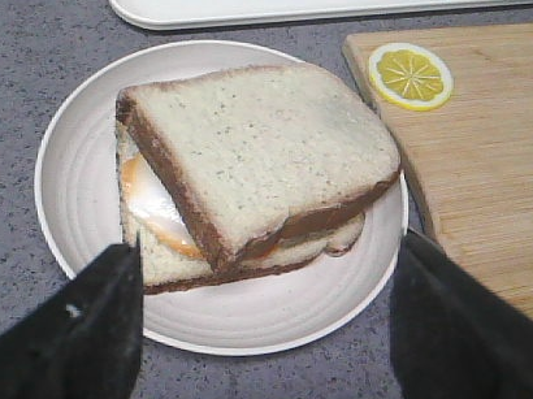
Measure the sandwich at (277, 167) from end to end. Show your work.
Real size ≈ 15.3 cm
Opposite edges: (120, 194), (397, 147)
Apparent size = √((397 − 120)² + (194 − 147)²) = 281 px
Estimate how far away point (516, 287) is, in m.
0.340
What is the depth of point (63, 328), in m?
0.083
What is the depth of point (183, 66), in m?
0.397
